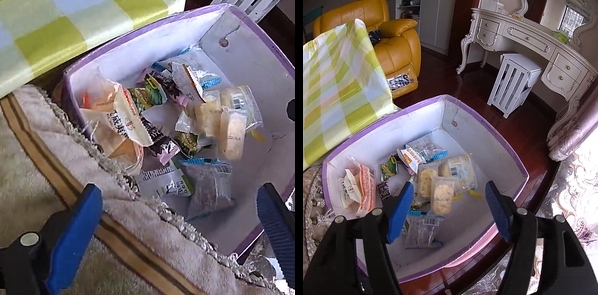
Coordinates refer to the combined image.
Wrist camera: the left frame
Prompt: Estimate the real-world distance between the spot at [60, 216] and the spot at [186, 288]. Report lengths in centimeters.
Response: I'd say 6.3 centimeters.

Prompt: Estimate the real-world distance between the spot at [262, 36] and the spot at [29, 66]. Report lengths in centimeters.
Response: I'd say 34.5 centimeters.

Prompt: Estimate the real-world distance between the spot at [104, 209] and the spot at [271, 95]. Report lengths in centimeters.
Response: I'd say 37.9 centimeters.

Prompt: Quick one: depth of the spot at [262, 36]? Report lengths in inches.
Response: The camera is 14.0 inches from the spot at [262, 36].

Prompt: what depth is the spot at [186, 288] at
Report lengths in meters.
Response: It's about 0.103 meters away.

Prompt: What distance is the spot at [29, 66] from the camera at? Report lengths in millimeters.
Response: I'd estimate 187 millimeters.

